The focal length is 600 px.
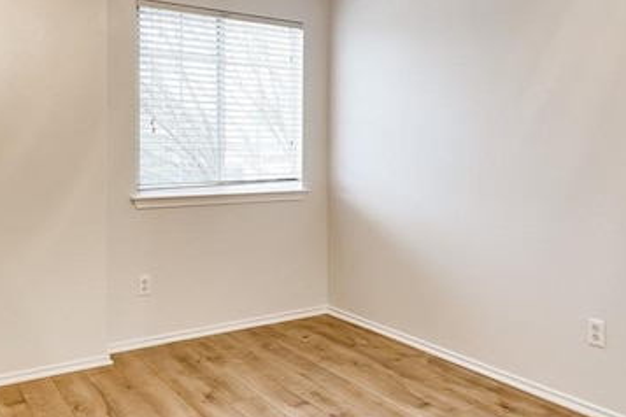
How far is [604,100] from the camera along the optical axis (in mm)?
2578

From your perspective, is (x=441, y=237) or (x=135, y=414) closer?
(x=135, y=414)

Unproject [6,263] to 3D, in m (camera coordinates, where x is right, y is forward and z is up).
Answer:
(-1.53, 2.98, -0.27)

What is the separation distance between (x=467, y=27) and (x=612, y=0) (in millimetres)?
810

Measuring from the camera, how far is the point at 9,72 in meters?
2.87

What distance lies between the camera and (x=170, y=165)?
366 centimetres

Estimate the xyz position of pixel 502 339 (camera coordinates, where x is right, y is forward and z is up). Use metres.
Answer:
(0.96, 3.15, -0.65)

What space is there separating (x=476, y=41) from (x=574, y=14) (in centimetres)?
57

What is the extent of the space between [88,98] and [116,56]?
36 centimetres

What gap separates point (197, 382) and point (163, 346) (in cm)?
62

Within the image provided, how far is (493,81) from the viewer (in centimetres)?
306

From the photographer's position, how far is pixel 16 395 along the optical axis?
9.53ft

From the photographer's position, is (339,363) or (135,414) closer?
(135,414)

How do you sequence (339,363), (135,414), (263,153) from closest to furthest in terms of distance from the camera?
(135,414) < (339,363) < (263,153)

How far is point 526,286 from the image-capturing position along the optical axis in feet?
9.86

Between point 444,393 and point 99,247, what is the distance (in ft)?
6.31

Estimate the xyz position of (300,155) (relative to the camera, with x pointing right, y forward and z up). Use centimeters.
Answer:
(-9, 419, 38)

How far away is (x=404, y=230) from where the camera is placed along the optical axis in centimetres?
371

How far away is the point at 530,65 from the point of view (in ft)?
9.42

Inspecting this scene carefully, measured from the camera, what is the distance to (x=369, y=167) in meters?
3.95

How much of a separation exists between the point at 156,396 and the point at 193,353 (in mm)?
602

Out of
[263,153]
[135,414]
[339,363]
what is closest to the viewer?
[135,414]
